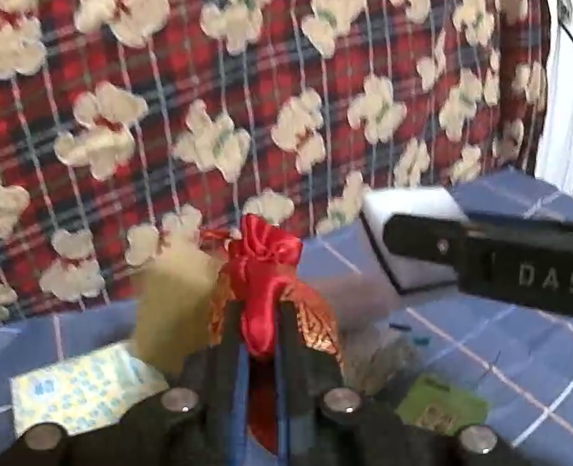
* **range to the spot at <121, 394>:** 8.2 in
* **direct distance the spot at <471, 1>–the spot at <121, 394>:** 22.0 in
* **depth order the spot at <364, 384> vs the spot at <532, 73> - farther:** the spot at <532, 73>
* **range to the spot at <463, 132>:** 21.1 in
* **camera depth of the spot at <101, 8>:** 10.3 in
